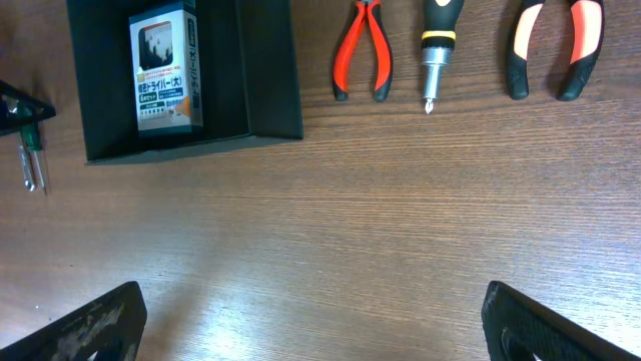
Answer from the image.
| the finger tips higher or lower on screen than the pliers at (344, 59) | lower |
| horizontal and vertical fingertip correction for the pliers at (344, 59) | 2.1 centimeters right, then 4.9 centimeters up |
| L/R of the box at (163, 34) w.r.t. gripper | left |
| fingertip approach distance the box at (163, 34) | 29.7 centimeters |
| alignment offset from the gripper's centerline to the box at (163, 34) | 16.3 centimeters left, then 6.9 centimeters up |
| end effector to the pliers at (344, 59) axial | 22.7 centimeters |
